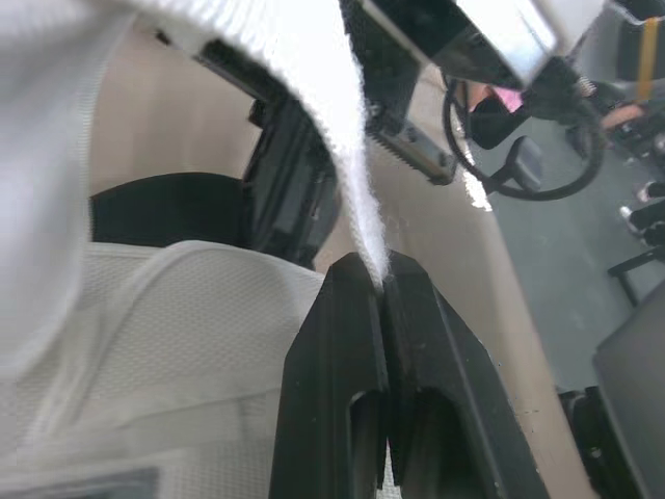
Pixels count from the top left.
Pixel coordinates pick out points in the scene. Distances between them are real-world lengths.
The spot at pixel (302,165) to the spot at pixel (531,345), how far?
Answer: 232 millimetres
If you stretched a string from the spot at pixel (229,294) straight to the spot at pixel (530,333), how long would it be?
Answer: 249 millimetres
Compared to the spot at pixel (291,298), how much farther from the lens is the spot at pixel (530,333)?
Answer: 175 millimetres
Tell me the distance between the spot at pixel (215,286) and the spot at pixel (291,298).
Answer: 20 millimetres
